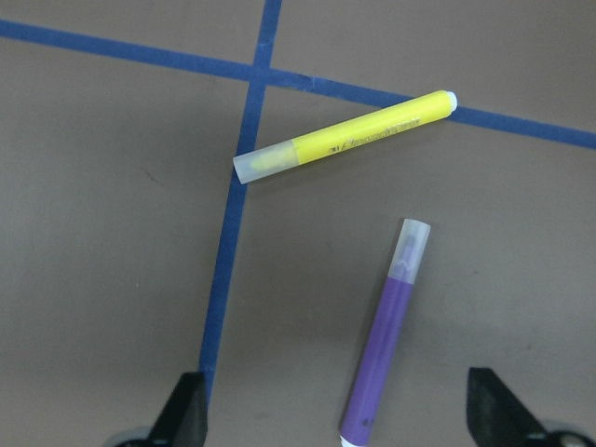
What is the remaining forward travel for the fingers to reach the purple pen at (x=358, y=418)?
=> Roughly 2.9 in.
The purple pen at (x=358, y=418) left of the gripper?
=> No.
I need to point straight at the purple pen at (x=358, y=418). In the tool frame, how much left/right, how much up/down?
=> Right 0.8 in, then down 2.3 in.
